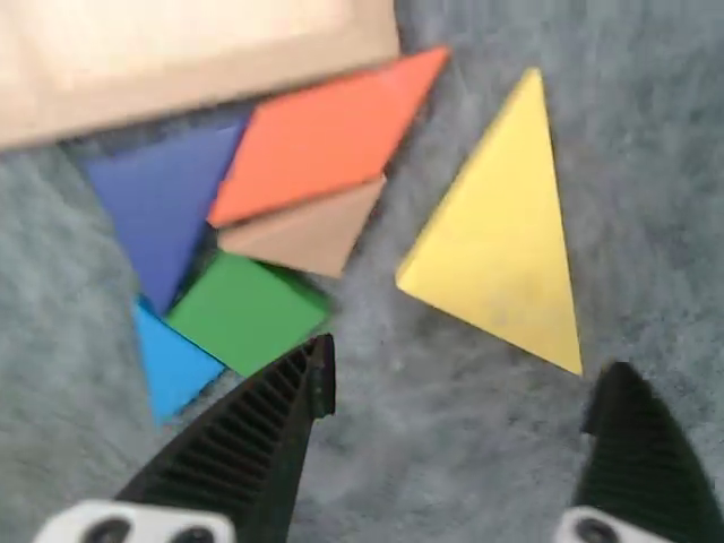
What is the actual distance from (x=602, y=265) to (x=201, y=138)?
0.126 m

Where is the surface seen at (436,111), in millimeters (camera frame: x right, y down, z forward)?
(17, -44, 141)

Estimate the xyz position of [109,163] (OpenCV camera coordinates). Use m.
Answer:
(-0.071, -0.029, 0.138)

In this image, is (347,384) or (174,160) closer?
(174,160)

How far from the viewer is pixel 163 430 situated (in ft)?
0.609

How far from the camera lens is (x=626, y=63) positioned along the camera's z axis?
137 mm

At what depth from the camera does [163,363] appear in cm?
16.5

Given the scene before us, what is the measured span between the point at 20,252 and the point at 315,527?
0.147 meters

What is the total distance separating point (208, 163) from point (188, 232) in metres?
0.021

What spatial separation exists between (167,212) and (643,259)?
0.144m

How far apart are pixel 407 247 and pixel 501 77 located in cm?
5.5

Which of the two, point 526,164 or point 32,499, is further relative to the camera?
point 32,499

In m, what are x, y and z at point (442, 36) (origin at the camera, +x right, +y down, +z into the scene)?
(0.018, -0.062, 0.134)

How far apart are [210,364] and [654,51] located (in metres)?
0.158

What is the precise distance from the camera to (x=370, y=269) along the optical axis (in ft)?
0.528

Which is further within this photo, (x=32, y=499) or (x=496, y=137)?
(x=32, y=499)

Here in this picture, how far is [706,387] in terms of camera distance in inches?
7.18

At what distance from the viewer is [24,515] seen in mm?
203

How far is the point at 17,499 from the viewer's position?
0.653ft

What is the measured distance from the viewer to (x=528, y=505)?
0.204 metres

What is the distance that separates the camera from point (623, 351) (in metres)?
0.176
